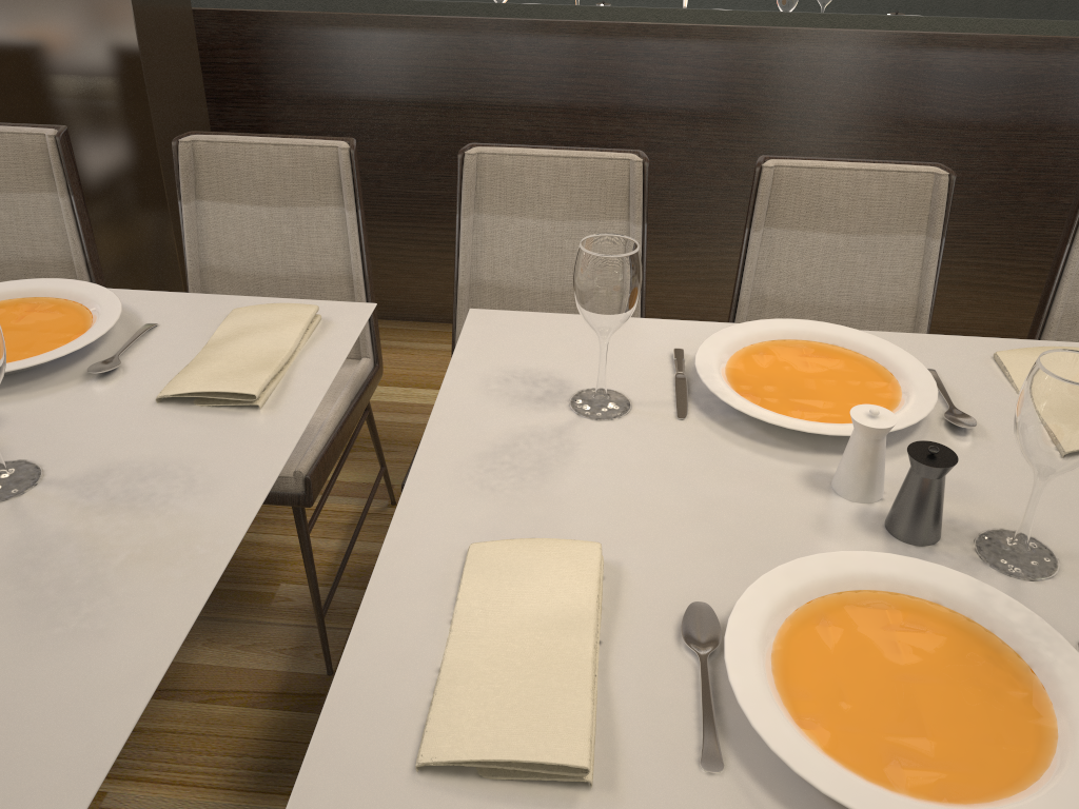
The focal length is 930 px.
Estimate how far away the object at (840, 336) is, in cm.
128.5
